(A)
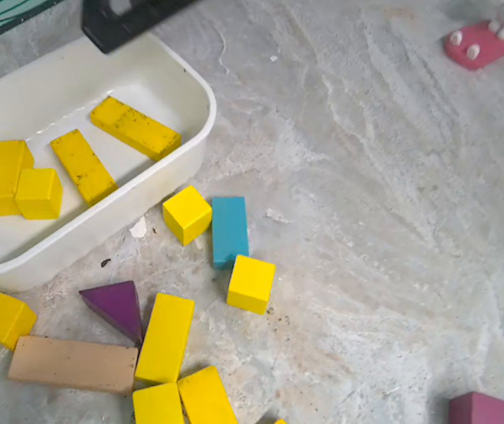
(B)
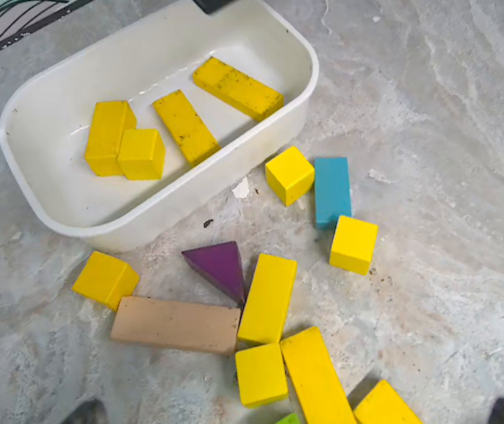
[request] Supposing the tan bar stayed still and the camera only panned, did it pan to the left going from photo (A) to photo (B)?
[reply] yes
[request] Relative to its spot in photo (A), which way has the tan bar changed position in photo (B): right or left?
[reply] right
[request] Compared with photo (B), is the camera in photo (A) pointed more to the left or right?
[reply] right
